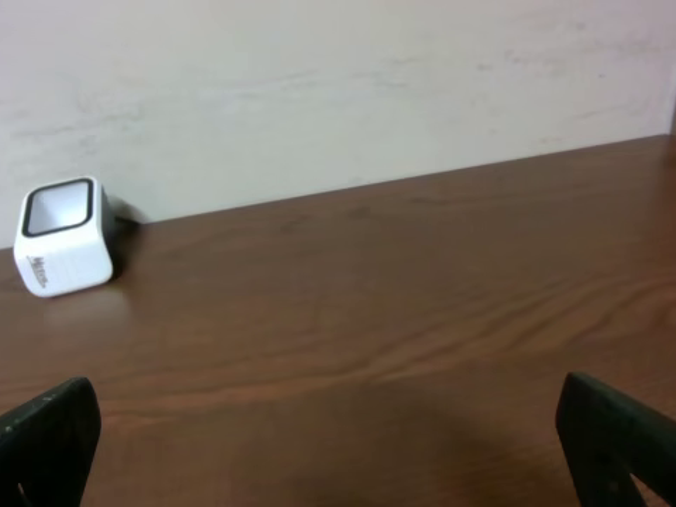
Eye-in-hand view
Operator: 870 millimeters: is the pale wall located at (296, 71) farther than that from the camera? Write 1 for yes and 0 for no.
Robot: 0
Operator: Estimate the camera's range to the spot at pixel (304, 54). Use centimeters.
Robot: 51.8 centimeters
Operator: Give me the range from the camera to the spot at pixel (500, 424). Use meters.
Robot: 0.279 meters
